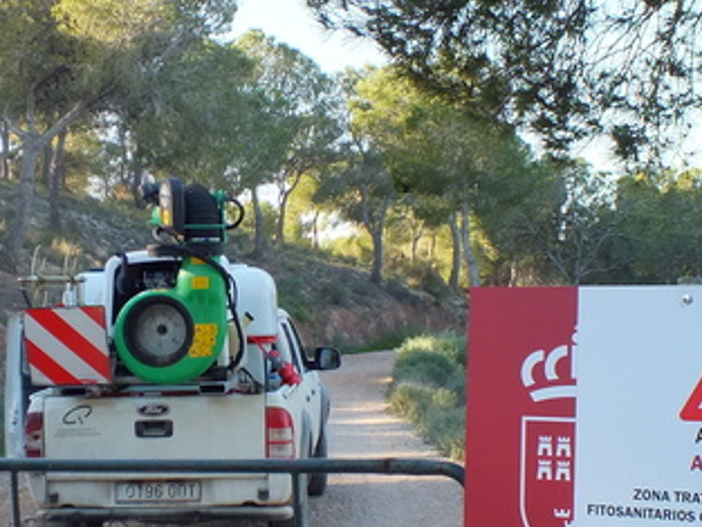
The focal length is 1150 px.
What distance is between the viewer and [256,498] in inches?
306

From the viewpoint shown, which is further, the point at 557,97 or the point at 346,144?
the point at 346,144

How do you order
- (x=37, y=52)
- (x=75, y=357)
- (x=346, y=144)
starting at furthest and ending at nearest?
(x=346, y=144) > (x=37, y=52) > (x=75, y=357)

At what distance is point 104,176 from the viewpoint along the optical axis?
5404 cm

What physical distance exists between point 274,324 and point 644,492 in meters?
6.18

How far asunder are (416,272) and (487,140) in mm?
52385

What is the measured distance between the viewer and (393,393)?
2258cm

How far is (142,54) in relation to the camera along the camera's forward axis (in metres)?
27.3

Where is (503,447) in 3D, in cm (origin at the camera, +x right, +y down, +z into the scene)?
(40, 49, 312)

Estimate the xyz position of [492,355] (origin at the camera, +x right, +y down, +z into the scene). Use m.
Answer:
(0.37, 0.25, 3.14)

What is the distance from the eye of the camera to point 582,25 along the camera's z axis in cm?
855

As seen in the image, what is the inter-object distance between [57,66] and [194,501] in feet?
70.6

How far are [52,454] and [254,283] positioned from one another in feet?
6.85

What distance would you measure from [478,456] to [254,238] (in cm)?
4594

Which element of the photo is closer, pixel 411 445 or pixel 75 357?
pixel 75 357

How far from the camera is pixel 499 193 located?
38.0m

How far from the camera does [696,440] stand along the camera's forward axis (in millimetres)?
2791

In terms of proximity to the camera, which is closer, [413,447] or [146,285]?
[146,285]

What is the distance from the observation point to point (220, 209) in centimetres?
856

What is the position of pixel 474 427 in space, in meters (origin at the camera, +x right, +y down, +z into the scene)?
(0.33, 0.45, 3.17)

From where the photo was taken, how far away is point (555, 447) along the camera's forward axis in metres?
3.05

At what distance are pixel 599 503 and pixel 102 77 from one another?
25567 millimetres

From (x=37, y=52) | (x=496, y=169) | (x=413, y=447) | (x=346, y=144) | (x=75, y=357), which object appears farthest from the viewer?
(x=346, y=144)
